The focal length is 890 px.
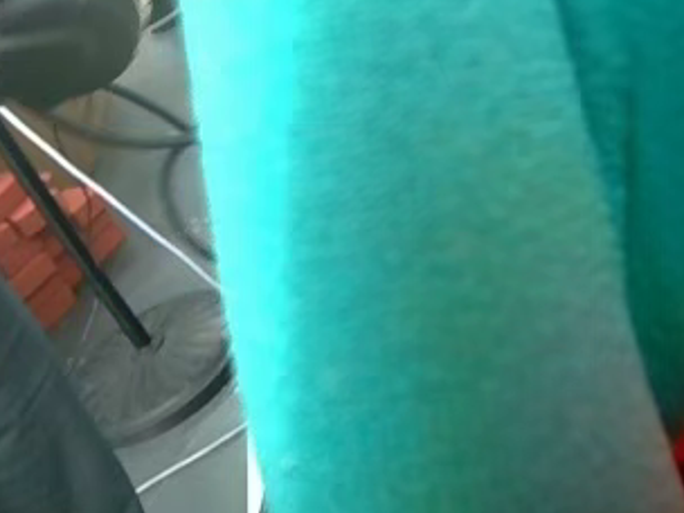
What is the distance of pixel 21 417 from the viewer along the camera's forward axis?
794mm

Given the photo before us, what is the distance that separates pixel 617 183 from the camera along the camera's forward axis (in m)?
0.058

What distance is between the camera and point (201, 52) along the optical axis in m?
0.059

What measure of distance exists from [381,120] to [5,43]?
304mm

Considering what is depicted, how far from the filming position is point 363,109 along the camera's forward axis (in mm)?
54

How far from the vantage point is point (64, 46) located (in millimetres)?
327

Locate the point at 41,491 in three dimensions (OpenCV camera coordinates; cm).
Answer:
(-26.7, 20.9, 83.6)

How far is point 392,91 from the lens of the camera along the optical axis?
2.12 inches

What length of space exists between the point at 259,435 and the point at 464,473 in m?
0.014

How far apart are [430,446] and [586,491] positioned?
1.0 centimetres

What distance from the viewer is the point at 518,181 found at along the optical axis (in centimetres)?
5.4

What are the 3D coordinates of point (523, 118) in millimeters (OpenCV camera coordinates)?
(11, -8, 53)

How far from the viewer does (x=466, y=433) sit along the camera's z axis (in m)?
0.055

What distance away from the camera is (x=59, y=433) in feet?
2.758

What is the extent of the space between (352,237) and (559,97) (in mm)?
15

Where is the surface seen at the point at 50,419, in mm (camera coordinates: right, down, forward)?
(-257, 144, 826)
